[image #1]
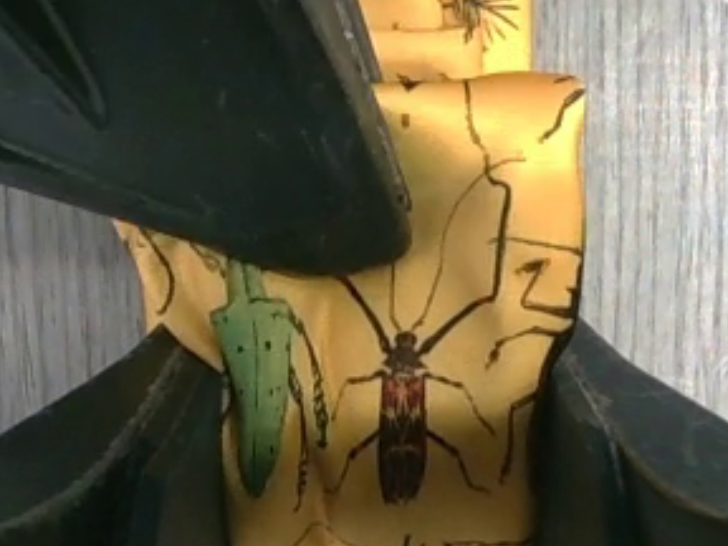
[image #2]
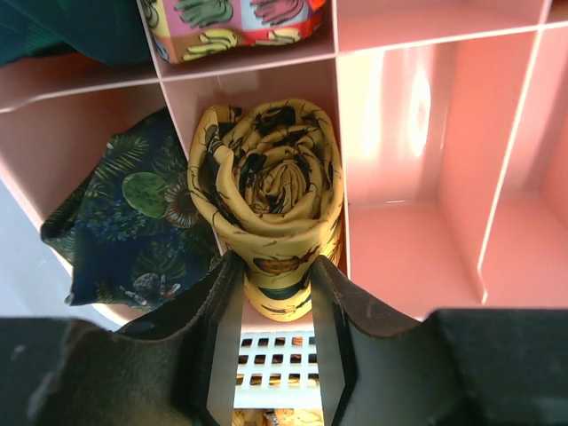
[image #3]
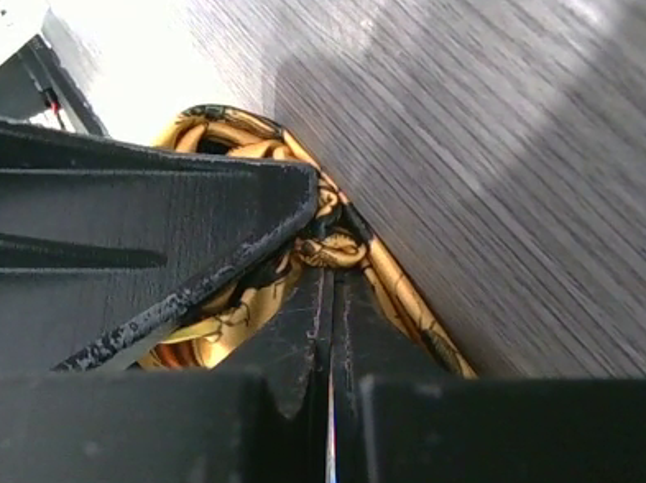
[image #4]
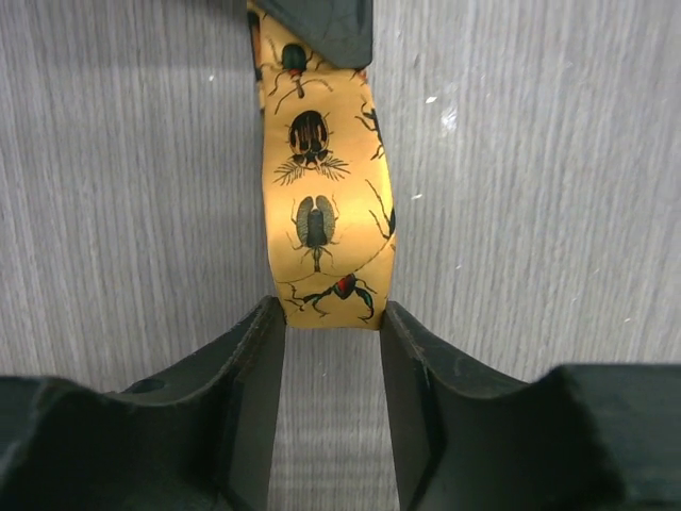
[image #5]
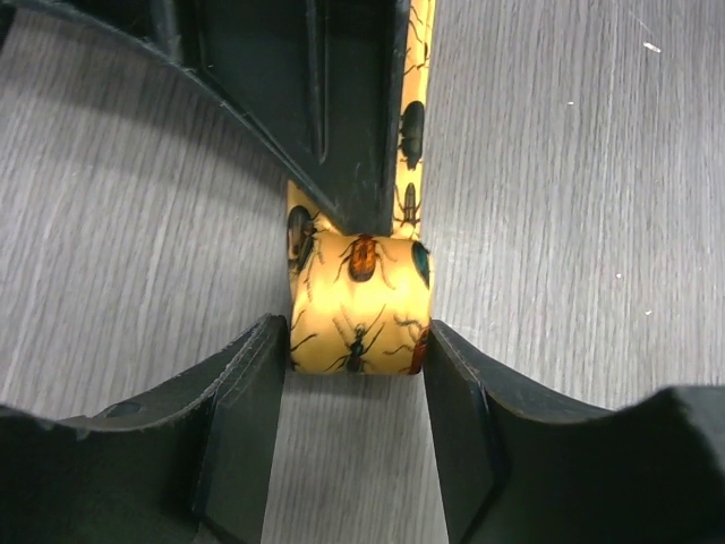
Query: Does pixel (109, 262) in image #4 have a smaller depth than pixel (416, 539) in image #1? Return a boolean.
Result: False
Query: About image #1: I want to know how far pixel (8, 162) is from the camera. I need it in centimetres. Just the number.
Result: 8.8
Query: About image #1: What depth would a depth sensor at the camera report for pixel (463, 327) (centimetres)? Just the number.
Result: 10.8
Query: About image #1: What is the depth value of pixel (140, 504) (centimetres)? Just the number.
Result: 8.3
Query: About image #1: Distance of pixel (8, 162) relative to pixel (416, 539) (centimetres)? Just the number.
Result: 6.2
